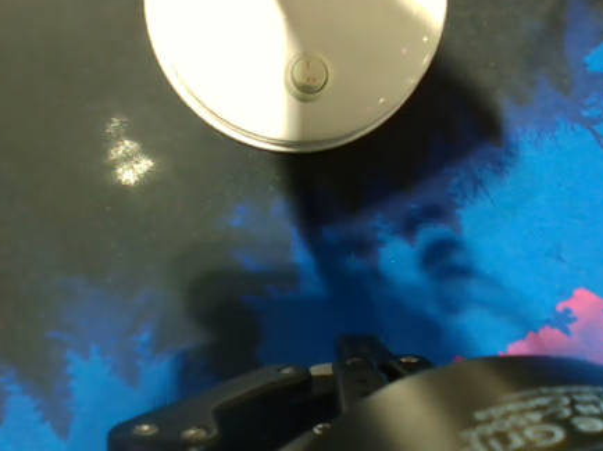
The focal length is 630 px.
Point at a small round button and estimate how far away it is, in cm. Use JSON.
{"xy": [307, 70], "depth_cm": 28.2}
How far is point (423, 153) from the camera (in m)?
0.321
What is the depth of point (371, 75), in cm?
29.1
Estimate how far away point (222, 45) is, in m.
0.282
